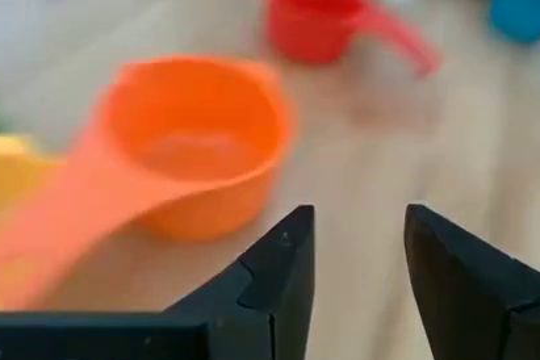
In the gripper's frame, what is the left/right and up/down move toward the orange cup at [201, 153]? Go 7.6 cm left and 2.2 cm down.
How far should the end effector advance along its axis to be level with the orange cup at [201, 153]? 12.1 cm more.
